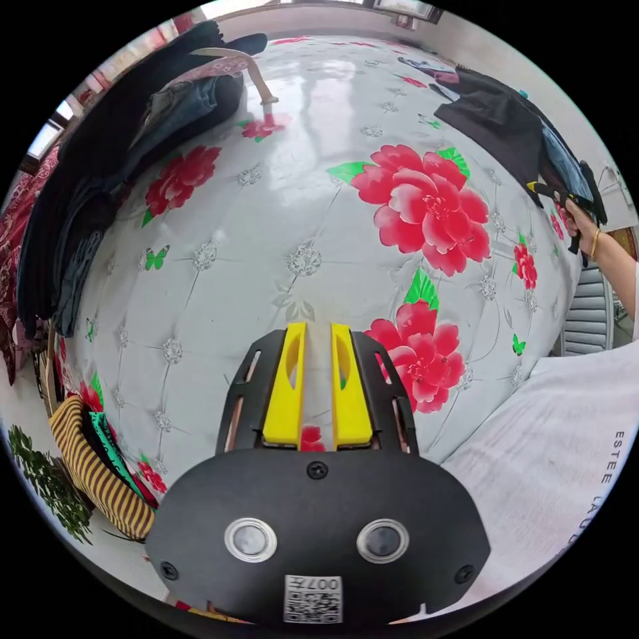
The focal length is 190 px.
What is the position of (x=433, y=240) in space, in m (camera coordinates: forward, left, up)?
(0.189, -0.136, 0.102)

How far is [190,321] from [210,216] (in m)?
0.135

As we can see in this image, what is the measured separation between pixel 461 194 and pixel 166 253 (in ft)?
1.403

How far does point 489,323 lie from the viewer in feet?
0.624

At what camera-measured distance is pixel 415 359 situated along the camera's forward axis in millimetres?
191

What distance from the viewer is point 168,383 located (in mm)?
195

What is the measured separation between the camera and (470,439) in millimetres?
181

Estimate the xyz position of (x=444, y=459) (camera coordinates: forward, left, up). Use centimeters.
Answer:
(18.2, -16.7, -18.3)

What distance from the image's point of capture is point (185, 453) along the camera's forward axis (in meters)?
0.193

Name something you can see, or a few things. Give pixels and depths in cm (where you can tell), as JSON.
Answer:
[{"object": "yellow-and-brown striped cloth", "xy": [94, 466]}, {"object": "white sleeve", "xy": [559, 432]}, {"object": "bed", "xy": [279, 219], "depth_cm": 18.9}]

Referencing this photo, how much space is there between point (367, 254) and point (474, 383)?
212 millimetres

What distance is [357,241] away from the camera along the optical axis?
0.620ft

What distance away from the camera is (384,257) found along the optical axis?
7.45 inches

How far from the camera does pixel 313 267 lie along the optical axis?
0.622 feet

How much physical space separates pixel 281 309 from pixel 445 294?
189 mm
